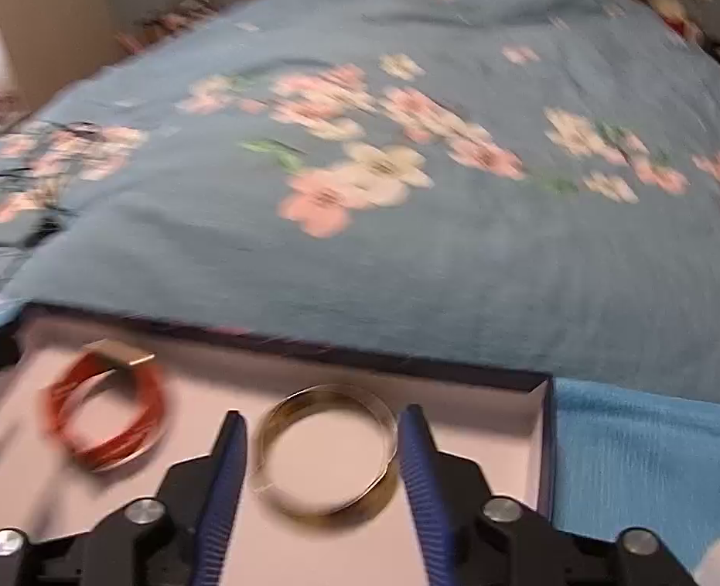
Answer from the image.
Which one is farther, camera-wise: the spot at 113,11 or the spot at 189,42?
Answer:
spot at 113,11
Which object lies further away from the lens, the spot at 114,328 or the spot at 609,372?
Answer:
spot at 609,372
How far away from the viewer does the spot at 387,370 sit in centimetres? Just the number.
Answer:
19.5
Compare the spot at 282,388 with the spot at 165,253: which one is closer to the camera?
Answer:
spot at 282,388
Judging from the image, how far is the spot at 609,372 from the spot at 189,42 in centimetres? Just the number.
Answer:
133.5
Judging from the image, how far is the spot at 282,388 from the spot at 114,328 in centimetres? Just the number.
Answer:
10.0
